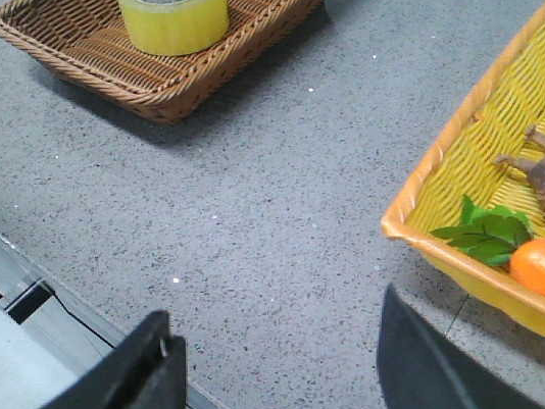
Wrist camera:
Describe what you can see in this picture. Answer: A speckled grey surface has a dark brown woven container at the top left, with a round pale yellow-green item inside. On the right is a yellow one with a tan rim, holding green leaves, something round and orange, and a brownish object. Dark, blurry gripper fingers show at the bottom edge.
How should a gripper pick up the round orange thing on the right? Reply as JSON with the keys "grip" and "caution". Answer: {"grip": "Open wide, come down from above and close gently around its sides", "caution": "It is round and may roll, and the green leaves beside it could get caught"}
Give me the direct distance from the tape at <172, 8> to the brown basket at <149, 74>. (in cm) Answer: 6.8
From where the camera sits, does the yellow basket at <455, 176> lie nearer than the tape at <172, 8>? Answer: Yep
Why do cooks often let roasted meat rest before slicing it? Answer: Resting helps the meat hold on to its juices when it is cut.
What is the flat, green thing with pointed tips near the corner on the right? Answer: A bunch of leaves, possibly artificial
